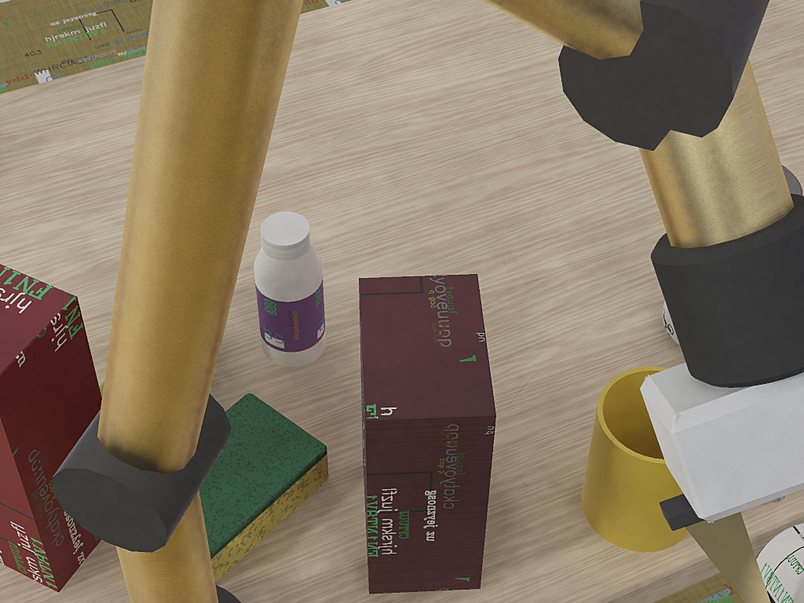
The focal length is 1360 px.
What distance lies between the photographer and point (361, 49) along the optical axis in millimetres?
1129

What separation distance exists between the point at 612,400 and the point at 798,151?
363 mm

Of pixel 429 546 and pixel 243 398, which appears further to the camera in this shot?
pixel 243 398

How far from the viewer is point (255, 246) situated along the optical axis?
0.967 metres

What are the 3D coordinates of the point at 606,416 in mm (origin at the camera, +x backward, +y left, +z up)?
(-789, -119, -67)

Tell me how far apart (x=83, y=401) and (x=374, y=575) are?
0.615 ft

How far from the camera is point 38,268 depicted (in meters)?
0.950

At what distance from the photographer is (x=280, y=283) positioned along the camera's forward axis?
0.835m

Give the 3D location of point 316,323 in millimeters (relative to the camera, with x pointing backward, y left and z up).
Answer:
(-871, 55, -14)

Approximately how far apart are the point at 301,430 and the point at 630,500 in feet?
0.652

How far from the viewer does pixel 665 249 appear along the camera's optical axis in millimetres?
459

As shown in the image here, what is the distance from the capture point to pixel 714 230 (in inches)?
17.37

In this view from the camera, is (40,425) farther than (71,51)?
No

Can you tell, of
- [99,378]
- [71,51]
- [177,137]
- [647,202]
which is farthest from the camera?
[71,51]

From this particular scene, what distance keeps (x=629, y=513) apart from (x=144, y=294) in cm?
38.5

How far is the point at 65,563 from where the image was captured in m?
0.767

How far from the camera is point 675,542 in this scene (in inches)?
31.34
